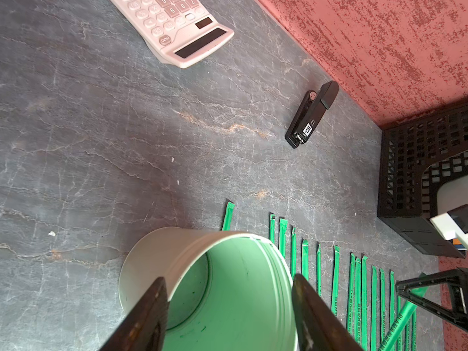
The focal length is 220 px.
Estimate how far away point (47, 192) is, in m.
0.22
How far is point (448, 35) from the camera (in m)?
0.42
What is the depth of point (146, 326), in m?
0.07
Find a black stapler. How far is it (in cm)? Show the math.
Position in the image: (318, 103)
Edges: (288, 142), (331, 81)
Apparent size = sqrt((331 - 288)^2 + (142 - 81)^2) = 75 px
Real size: about 14.8 cm
Distance from the camera = focal length * real size / apparent size = 220 * 14.8 / 75 = 43.4 cm
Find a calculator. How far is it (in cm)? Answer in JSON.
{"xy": [181, 32], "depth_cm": 30.3}
